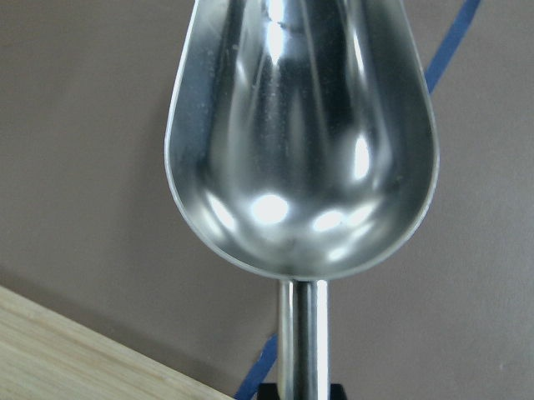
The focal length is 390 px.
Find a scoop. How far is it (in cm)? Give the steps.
Location: (301, 141)
Edges: (175, 200), (430, 200)
Size in the image = 430 - 175 = 255 px
True size: about 9.1 cm
Distance from the camera = focal length * true size / size in the image = 390 * 9.1 / 255 = 13.9 cm
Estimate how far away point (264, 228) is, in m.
0.132
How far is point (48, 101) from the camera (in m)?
0.230
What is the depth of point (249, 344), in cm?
22.7
